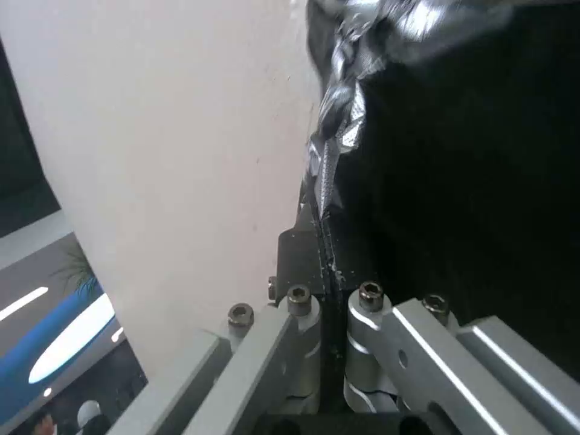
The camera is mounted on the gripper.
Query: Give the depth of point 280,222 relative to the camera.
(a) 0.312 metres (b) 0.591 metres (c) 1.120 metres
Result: (a)
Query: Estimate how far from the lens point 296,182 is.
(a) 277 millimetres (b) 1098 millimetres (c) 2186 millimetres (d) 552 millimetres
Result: (a)
